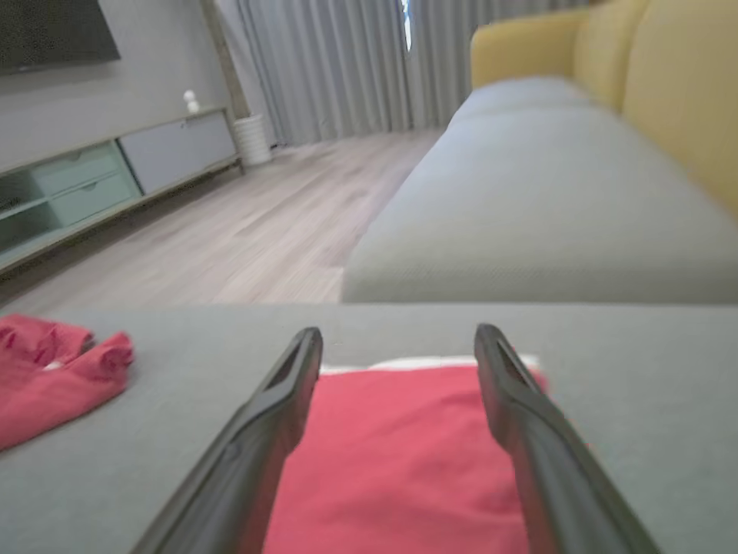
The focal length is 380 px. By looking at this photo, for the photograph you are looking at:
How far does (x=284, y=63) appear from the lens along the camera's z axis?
3517 mm

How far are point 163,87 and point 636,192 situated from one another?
3066 mm

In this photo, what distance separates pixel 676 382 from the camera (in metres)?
0.227

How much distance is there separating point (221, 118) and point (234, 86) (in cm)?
47.0

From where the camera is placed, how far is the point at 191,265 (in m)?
1.607

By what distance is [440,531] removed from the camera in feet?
0.425

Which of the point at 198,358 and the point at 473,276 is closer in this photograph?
the point at 198,358

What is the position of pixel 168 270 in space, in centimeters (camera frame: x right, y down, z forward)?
(-82.1, -2.4, 161.1)

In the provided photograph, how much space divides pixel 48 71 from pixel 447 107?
8.700 ft

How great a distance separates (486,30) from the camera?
2305 mm

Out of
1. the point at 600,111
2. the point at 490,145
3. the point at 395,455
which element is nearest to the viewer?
the point at 395,455

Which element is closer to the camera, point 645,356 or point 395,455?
point 395,455

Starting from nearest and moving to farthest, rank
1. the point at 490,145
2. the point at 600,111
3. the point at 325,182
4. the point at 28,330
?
1. the point at 28,330
2. the point at 490,145
3. the point at 600,111
4. the point at 325,182

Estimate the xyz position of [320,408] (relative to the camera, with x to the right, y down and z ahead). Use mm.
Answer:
(-27, 72, 206)

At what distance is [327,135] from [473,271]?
3.524 m

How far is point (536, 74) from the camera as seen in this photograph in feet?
7.285

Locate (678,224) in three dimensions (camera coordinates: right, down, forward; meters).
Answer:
(0.397, -0.069, 0.462)

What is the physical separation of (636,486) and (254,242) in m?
1.672

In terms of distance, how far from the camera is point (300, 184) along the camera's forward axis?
2442 millimetres

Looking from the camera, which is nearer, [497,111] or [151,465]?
[151,465]

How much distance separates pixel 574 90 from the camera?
156.7 cm

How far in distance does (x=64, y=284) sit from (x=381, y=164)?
1806 mm

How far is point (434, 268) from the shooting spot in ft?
1.689
